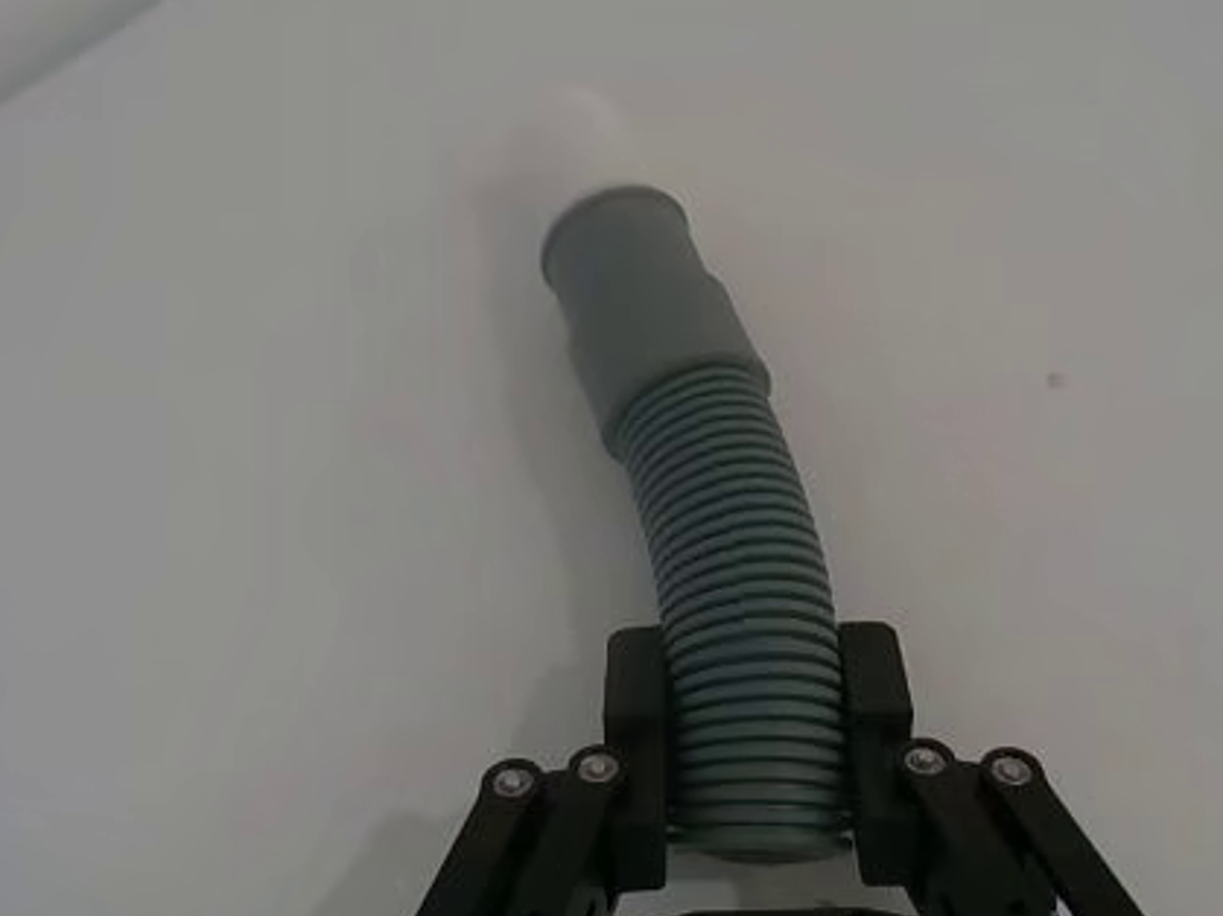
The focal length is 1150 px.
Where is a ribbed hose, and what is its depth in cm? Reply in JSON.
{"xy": [751, 625], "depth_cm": 16.3}
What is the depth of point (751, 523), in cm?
16.8
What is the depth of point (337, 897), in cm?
17.9
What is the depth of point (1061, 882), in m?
0.129
